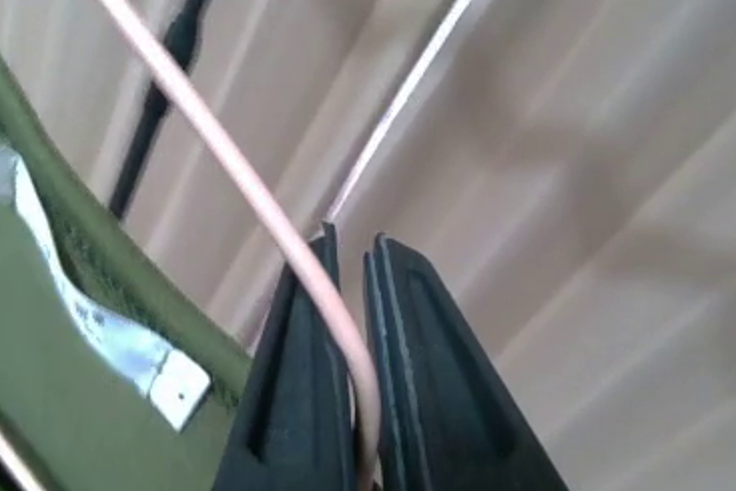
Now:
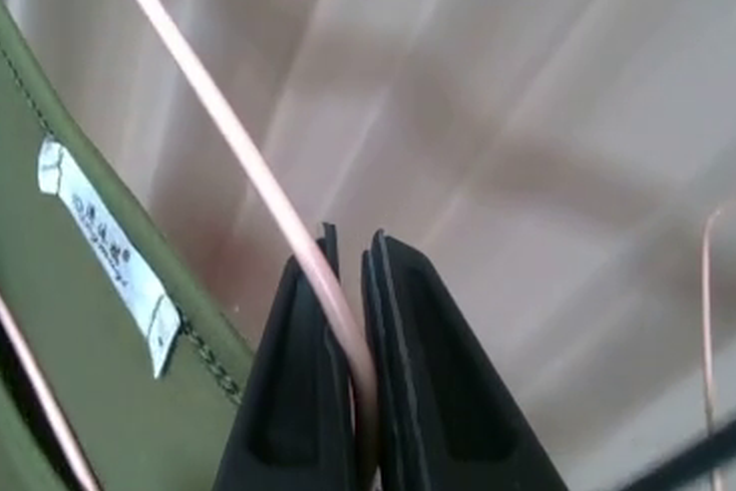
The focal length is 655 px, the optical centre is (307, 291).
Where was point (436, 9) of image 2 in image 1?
out of view
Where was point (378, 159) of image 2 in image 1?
[690, 341]
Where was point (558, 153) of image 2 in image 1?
out of view
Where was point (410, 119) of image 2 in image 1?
out of view
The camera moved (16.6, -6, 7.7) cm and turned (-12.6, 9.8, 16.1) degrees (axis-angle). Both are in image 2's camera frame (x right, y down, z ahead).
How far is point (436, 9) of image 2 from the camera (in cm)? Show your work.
In image 1: out of view, so can't triangulate
Estimated depth ≈ 45.2 cm
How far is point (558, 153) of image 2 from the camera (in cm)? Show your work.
In image 1: out of view, so can't triangulate
Estimated depth ≈ 49.8 cm
